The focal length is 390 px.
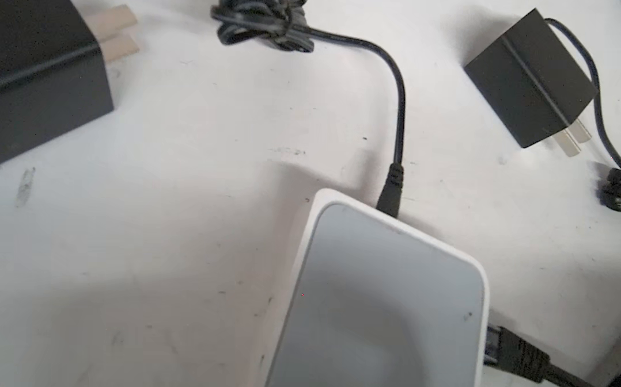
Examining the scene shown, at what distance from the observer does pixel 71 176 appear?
119 millimetres

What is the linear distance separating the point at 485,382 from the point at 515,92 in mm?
119

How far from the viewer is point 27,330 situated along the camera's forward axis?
0.342 ft

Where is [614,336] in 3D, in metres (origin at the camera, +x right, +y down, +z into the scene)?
(0.141, 0.063, 0.180)

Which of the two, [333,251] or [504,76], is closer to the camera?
[333,251]

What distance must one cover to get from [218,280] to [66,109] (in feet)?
0.211

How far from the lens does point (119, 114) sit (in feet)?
0.425

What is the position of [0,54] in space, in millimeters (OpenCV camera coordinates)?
(-72, -30, 90)

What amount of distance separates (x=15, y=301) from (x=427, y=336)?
0.120 meters

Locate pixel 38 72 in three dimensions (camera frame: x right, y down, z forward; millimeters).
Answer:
(-65, -27, 93)

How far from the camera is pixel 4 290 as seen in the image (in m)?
0.105

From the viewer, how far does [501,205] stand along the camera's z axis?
0.178m

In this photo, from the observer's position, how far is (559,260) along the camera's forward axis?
0.181 m

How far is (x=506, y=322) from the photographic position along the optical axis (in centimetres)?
16.1

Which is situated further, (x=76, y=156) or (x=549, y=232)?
(x=549, y=232)

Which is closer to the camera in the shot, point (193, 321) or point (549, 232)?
point (193, 321)

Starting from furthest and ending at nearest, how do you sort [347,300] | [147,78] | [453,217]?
[453,217] → [147,78] → [347,300]

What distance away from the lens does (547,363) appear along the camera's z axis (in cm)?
14.2

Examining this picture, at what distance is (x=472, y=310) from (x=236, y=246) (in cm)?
8.2

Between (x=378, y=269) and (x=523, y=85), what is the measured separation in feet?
0.373

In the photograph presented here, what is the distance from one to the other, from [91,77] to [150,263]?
0.053 m

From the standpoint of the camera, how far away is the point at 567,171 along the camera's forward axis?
200 mm

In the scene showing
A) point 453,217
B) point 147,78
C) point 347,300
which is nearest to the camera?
point 347,300
